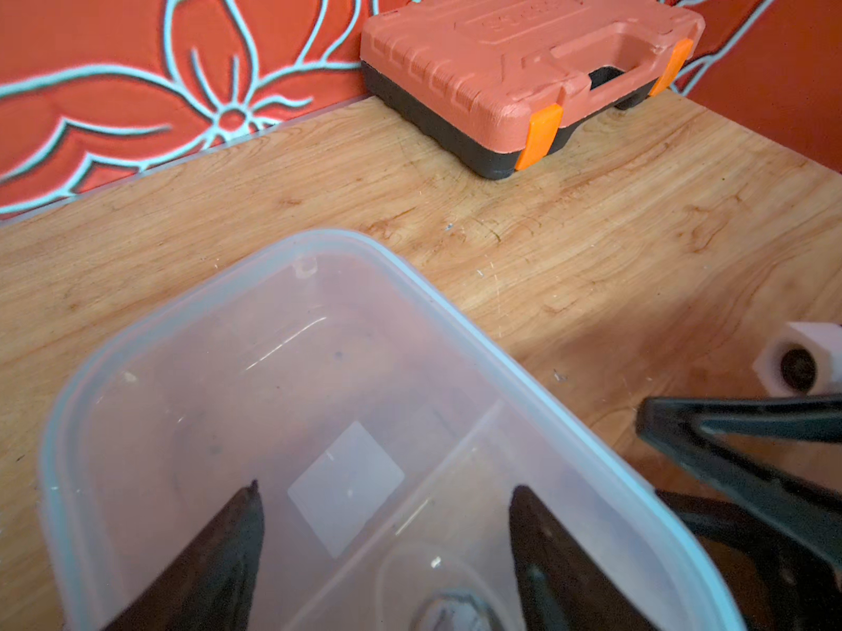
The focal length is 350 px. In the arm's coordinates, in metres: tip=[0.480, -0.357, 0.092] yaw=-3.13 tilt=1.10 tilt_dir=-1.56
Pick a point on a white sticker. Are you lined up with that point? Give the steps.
White sticker: at (352, 478)
Going straight down, the gripper lands at: (379, 533)
Gap right in the picture: about -0.013 m
Gap up in the picture: about 0.020 m
Picture right, in the arm's axes = (cos(yaw), sin(yaw)) = (cos(-3.13), sin(-3.13)) = (-1.000, -0.012)
Picture up, in the arm's axes = (-sin(yaw), cos(yaw)) = (0.012, -1.000)
Move = gap right * picture right + gap up * picture up = -0.013 * (-1.000, -0.012) + 0.020 * (0.012, -1.000) = (0.013, -0.020) m
Goal = tip + move = (0.480, -0.357) + (0.013, -0.020) = (0.493, -0.377) m
Length of the move = sqrt(0.013^2 + (-0.020)^2) = 0.024 m
Lined up (within 0.02 m)? 0.024 >= 0.02, so no
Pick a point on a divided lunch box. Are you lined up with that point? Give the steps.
Divided lunch box: at (310, 377)
Going straight down, the gripper lands at: (379, 533)
Gap right in the picture: about -0.037 m
Gap up in the picture: about 0.068 m
Picture right, in the arm's axes = (cos(yaw), sin(yaw)) = (cos(-3.13), sin(-3.13)) = (-1.000, -0.012)
Picture up, in the arm's axes = (-sin(yaw), cos(yaw)) = (0.012, -1.000)
Move = gap right * picture right + gap up * picture up = -0.037 * (-1.000, -0.012) + 0.068 * (0.012, -1.000) = (0.038, -0.068) m
Goal = tip + move = (0.480, -0.357) + (0.038, -0.068) = (0.518, -0.425) m
Length of the move = sqrt(0.038^2 + (-0.068)^2) = 0.078 m
Lined up (within 0.02 m)? 0.078 >= 0.02, so no
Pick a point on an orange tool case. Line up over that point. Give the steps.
Orange tool case: at (496, 73)
Going straight down, the gripper lands at: (379, 533)
Gap right in the picture: about 0.086 m
Gap up in the picture: about 0.268 m
Picture right, in the arm's axes = (cos(yaw), sin(yaw)) = (cos(-3.13), sin(-3.13)) = (-1.000, -0.012)
Picture up, in the arm's axes = (-sin(yaw), cos(yaw)) = (0.012, -1.000)
Move = gap right * picture right + gap up * picture up = 0.086 * (-1.000, -0.012) + 0.268 * (0.012, -1.000) = (-0.083, -0.269) m
Goal = tip + move = (0.480, -0.357) + (-0.083, -0.269) = (0.397, -0.626) m
Length of the move = sqrt((-0.083)^2 + (-0.269)^2) = 0.282 m
Lined up before moving (within 0.02 m)? 0.282 >= 0.02, so no
